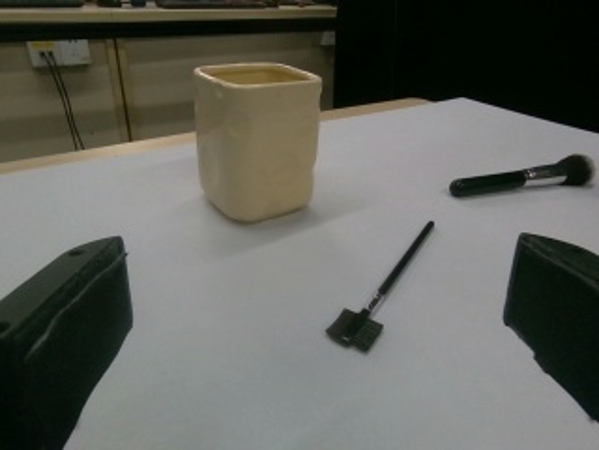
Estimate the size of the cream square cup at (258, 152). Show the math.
Physical size ~ 13.5 cm
Endpoints: (258, 64), (258, 220)
Apparent size = 220 - 64 = 156 px
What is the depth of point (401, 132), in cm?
54.7
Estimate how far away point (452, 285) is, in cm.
27.0
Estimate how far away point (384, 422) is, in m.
0.184
